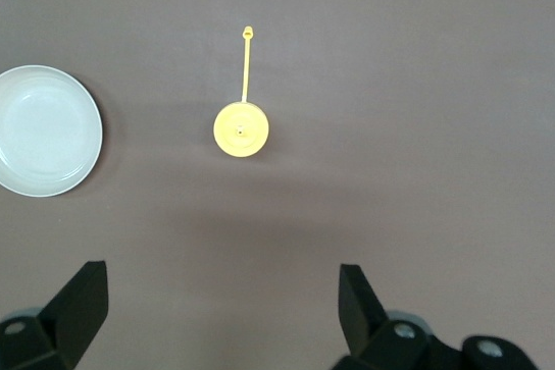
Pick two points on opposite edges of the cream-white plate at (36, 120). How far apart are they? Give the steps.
Physical size ~ 19.7 cm
Edges: (37, 65), (37, 196)
Apparent size = 196 - 65 = 131 px
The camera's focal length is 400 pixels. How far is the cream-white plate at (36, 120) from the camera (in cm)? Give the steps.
Depth = focal length * physical size / apparent size = 400 * 19.7 / 131 = 60.2 cm
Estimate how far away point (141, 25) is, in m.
0.598
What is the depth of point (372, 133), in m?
0.607
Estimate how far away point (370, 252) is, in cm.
62.0
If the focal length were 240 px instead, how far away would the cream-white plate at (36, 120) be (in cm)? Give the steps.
Depth = focal length * physical size / apparent size = 240 * 19.7 / 131 = 36.1 cm
